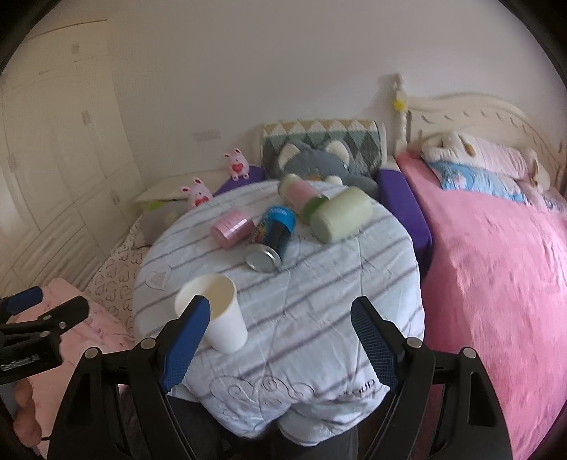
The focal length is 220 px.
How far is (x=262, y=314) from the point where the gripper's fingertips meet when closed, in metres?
0.175

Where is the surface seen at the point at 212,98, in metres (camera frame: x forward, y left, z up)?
(1.231, 0.467, 1.006)

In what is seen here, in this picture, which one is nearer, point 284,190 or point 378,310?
point 378,310

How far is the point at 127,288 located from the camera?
97.8 cm

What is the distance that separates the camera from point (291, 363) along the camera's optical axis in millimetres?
227

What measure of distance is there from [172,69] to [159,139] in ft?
2.095

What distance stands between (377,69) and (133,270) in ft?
6.026

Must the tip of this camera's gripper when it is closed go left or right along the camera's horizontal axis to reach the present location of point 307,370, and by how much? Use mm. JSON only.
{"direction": "right", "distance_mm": 31}

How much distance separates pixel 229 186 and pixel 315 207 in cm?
71.4

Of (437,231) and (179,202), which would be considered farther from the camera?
(179,202)

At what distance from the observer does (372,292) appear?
0.937 feet

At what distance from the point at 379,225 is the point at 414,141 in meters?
1.015

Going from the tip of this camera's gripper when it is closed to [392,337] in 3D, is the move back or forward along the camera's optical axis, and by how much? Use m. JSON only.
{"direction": "back", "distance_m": 0.056}

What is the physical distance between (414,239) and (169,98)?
1.833 meters

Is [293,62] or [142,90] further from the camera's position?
[142,90]

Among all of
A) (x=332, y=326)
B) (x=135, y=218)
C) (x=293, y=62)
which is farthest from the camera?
(x=135, y=218)

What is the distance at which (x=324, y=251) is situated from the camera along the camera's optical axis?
1.218ft

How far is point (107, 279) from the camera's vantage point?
1.057 meters

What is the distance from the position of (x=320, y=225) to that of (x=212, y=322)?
245 millimetres

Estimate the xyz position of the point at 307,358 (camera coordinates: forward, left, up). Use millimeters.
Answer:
(229, -33, -135)

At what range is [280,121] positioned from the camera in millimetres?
1229

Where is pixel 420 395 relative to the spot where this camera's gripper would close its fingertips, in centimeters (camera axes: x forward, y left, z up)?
(-8.5, -4.2, -1.0)

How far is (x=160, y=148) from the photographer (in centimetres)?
160.1

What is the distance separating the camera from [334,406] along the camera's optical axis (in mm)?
230

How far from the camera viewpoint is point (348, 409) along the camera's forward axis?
8.95 inches

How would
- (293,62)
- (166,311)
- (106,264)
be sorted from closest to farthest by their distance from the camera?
(166,311) → (293,62) → (106,264)

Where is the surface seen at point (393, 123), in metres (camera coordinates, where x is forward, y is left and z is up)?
(1.029, -0.676, 0.707)
